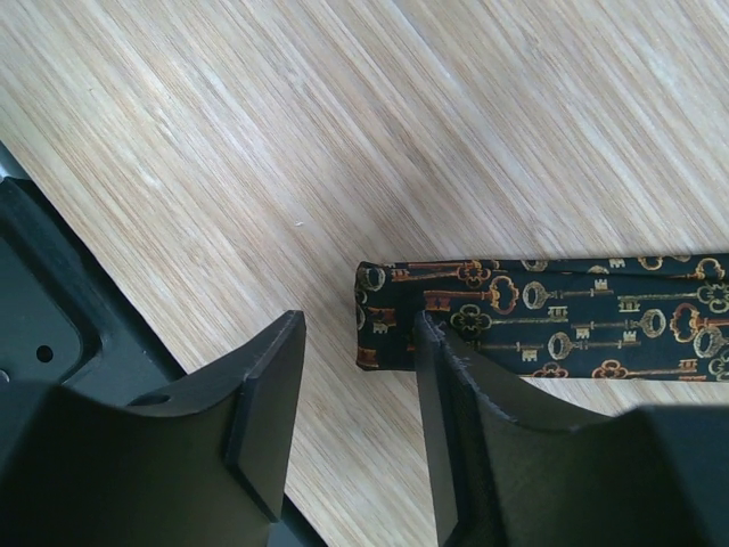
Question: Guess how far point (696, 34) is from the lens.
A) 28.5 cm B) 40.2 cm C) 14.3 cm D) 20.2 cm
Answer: C) 14.3 cm

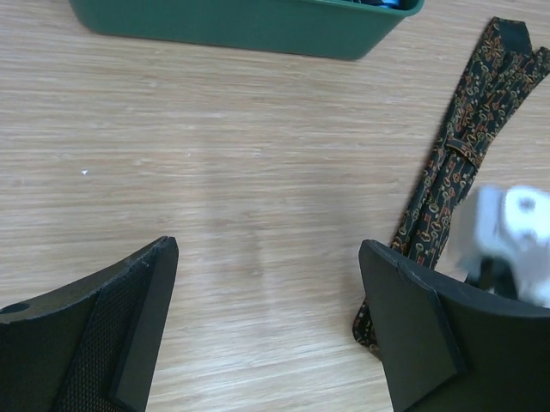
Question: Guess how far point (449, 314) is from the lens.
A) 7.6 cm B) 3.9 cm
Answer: A) 7.6 cm

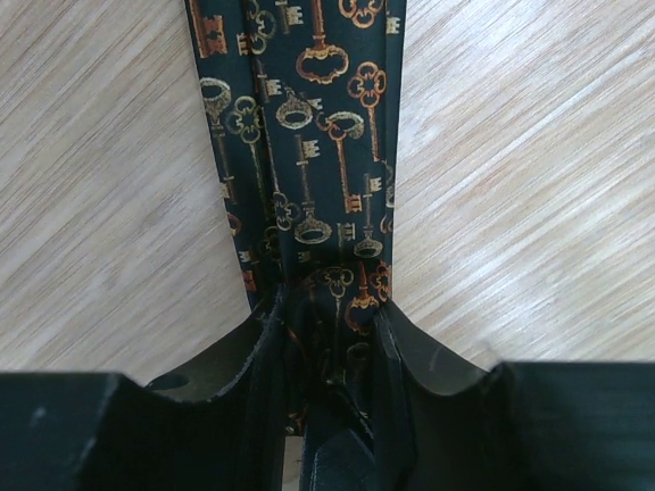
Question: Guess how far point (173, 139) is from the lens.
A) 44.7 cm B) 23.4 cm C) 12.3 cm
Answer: C) 12.3 cm

